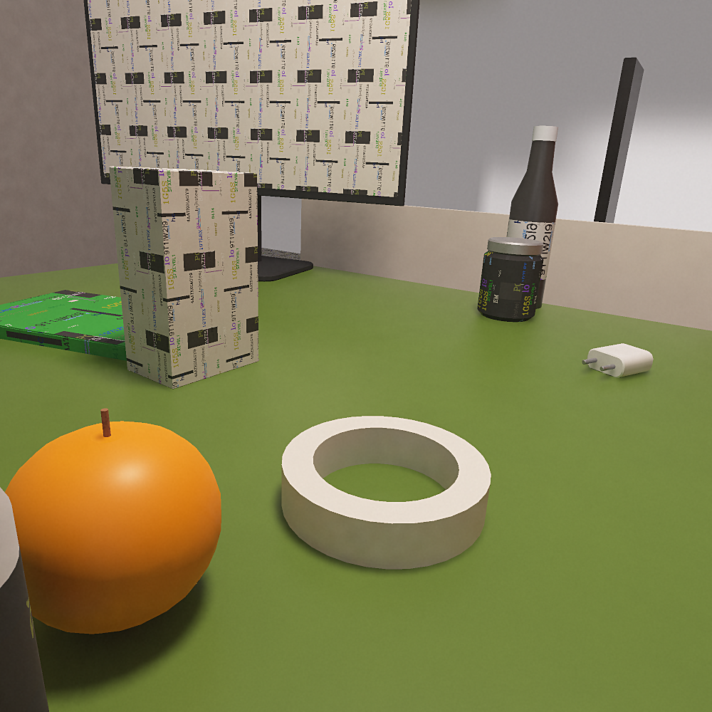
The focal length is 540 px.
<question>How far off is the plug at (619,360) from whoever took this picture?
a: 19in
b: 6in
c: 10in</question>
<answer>a</answer>
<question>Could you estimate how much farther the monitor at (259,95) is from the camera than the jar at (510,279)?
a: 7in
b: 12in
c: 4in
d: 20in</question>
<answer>a</answer>
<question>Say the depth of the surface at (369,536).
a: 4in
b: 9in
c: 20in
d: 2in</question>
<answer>b</answer>
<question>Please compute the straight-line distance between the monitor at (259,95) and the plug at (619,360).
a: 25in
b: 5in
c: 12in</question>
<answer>a</answer>
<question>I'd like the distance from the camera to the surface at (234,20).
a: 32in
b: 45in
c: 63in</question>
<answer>a</answer>
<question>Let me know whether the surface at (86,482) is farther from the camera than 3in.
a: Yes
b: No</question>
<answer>a</answer>
